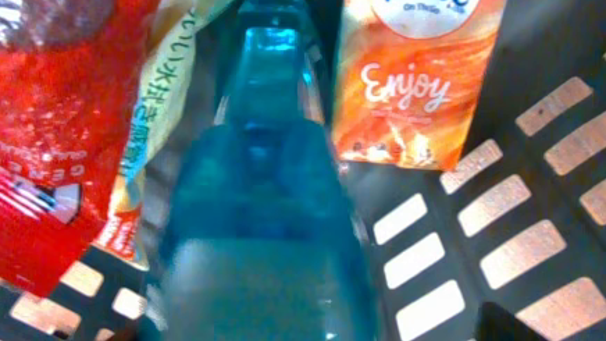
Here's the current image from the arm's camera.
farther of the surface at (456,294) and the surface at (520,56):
The surface at (520,56)
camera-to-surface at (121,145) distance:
12 cm
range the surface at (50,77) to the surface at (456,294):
13 cm
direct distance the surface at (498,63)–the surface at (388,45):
6 cm
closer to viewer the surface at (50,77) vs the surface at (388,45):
The surface at (50,77)
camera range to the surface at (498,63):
17 cm
